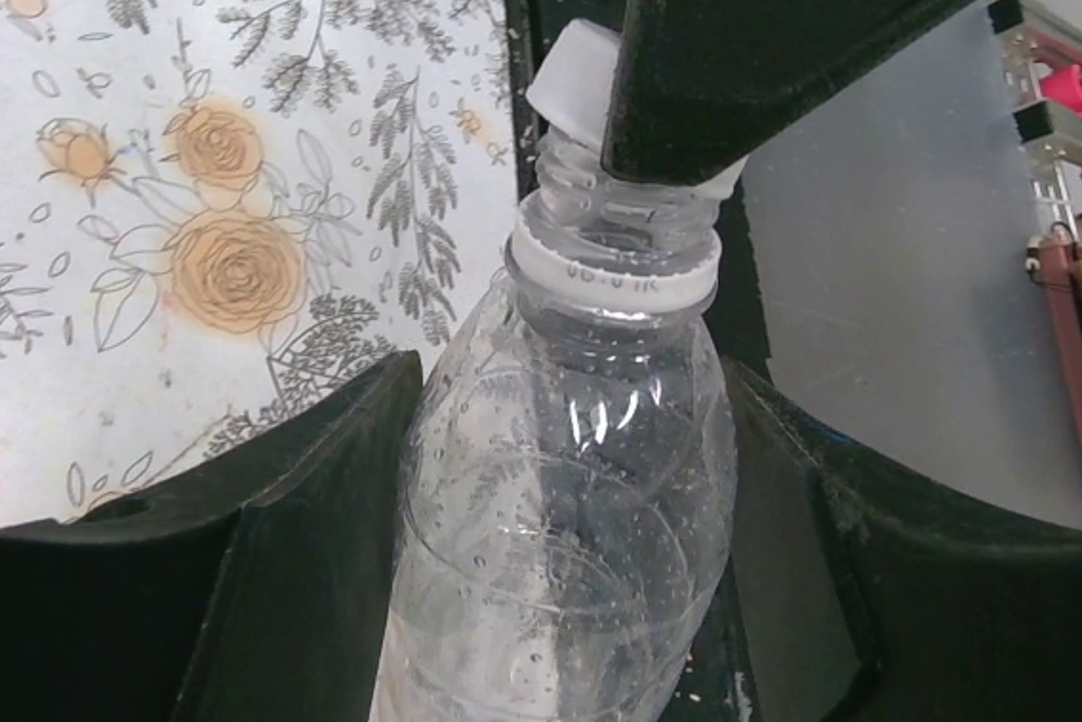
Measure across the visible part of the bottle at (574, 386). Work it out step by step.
True size ≈ 4.6 cm
Endpoints: (436, 373), (726, 402)
Size in the image = √((726 - 436)² + (402 - 373)²) = 291 px
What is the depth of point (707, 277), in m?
0.104
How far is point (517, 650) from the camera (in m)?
0.113
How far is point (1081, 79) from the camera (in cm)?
74.7
